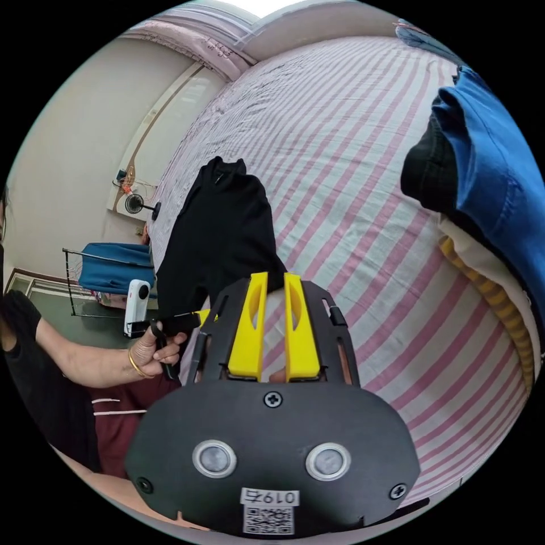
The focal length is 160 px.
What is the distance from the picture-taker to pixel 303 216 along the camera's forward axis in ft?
0.739

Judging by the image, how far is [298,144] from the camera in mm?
247

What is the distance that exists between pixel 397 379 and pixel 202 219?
21.81 inches

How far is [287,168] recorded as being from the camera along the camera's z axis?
25.8 cm

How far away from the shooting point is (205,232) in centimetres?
40.9

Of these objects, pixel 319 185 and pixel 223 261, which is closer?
pixel 319 185

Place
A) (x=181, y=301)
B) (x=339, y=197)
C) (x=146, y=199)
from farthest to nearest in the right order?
1. (x=146, y=199)
2. (x=181, y=301)
3. (x=339, y=197)

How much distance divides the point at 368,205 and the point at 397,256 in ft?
0.238

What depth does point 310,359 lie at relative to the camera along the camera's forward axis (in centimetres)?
6.4

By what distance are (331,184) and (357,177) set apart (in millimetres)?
39

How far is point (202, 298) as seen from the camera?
0.364 metres

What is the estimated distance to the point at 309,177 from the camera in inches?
8.85

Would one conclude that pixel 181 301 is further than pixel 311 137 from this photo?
Yes

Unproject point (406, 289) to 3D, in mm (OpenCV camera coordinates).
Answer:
(136, 14, 130)

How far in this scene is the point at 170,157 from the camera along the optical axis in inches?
48.24

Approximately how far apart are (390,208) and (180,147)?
196.6 cm

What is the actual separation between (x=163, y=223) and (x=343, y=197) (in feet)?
3.838

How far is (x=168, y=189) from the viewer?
1.007 metres

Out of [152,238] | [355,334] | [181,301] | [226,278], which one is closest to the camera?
[355,334]

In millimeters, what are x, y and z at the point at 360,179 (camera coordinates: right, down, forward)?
(115, -129, 172)

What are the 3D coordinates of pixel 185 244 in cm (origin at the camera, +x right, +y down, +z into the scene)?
(-31.8, -11.2, 50.5)

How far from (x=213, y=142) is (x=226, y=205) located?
22.93 inches

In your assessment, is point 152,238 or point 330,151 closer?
point 330,151
